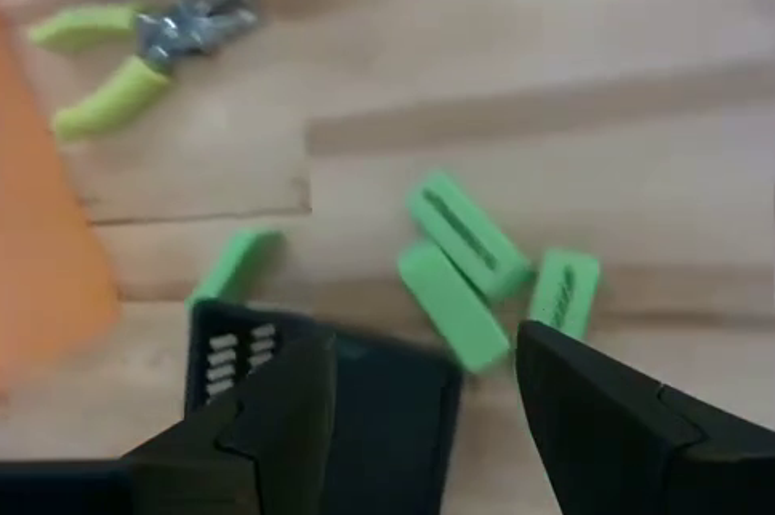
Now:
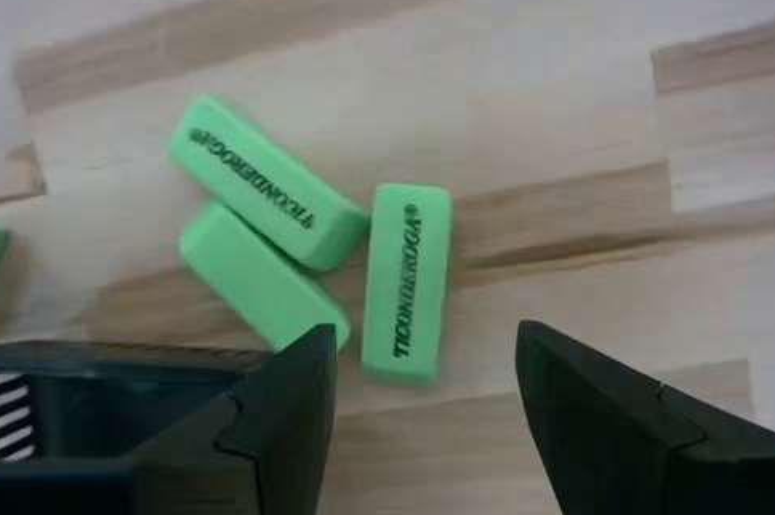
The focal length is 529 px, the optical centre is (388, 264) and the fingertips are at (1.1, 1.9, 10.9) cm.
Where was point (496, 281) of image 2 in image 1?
[623, 330]
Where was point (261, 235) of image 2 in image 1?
[458, 269]
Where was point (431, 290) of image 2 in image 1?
[574, 328]
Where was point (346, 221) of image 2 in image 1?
[521, 270]
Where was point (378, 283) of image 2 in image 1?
[536, 317]
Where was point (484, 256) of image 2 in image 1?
[618, 311]
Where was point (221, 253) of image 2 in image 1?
[427, 276]
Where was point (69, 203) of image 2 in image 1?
[327, 224]
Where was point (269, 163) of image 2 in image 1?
[475, 222]
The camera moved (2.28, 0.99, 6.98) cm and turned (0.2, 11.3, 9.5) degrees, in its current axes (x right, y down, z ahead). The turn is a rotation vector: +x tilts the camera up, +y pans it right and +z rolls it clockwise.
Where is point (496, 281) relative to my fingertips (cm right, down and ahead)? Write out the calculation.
In image 1: (623, 330)
Lens distortion: small, but the point shifts too little to triangulate reliably
Depth by eye ~ 15.3 cm
Right of the camera = (x - centre x) * depth / focal length = (496 - 388) * 15.3 / 529 = 3.1 cm
Down from the camera = (y - centre y) * depth / focal length = (281 - 264) * 15.3 / 529 = 0.5 cm
Offset = (right, down, depth) - fingertips = (3.1, 0.5, 15.3) - (1.1, 1.9, 10.9) = (2.0, -1.4, 4.4) cm
Between the fingers? no
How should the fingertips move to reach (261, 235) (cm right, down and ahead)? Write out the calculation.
In image 1: (458, 269)
Lens distortion: small
With the camera's turn undone = (458, 269) rotated by (-0.2, -11.3, -9.5) degrees = (354, 268)
Parallax in x = 354 - 261 = 93 px
Pixels from centre = 354 - 388 = -34 px
Depth = (focal length * move right - pixels from centre * move ahead) / parallax = (529 * 2.28 - (-34) * 6.98) / 93 = (1206.12 - (-237.32)) / 93 = 1443.44 / 93 = 15.5 cm
Right of the camera = (x - centre x) * depth / focal length = (261 - 388) * 15.5 / 529 = -3.7 cm
Down from the camera = (y - centre y) * depth / focal length = (235 - 264) * 15.5 / 529 = -0.8 cm
Offset = (right, down, depth) - fingertips = (-3.7, -0.8, 15.5) - (1.1, 1.9, 10.9) = (-4.8, -2.7, 4.6) cm
Between the fingers? no
